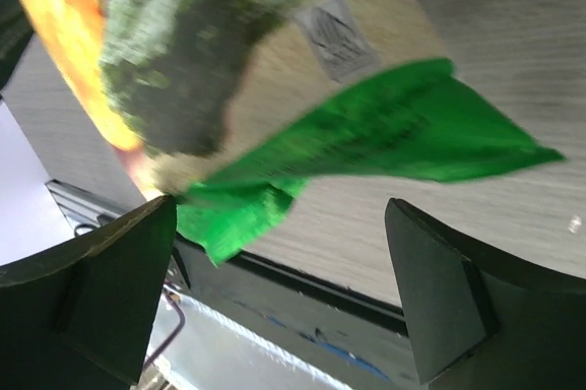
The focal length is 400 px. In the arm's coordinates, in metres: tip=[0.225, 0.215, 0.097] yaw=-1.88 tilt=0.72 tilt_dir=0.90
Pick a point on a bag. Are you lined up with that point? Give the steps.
Bag: pixel (249, 57)
Spot straight below the gripper: (384, 121)
Offset right in the image ≈ 0.000 m
Offset up in the image ≈ 0.063 m
Image right, in the arm's axes = (cos(yaw), sin(yaw)) = (cos(-1.88), sin(-1.88)) = (-0.304, -0.953)
Image up, in the arm's axes = (-sin(yaw), cos(yaw)) = (0.953, -0.304)
Move = offset right × image right + offset up × image up = 0.000 × (-0.304, -0.953) + 0.063 × (0.953, -0.304) = (0.060, -0.019) m
Target = tip + move = (0.225, 0.215) + (0.060, -0.019) = (0.285, 0.196) m
Length of the move = √(0.060² + (-0.019)²) = 0.063 m
Lined up (within 0.02 m)? 0.063 ≥ 0.02, so no
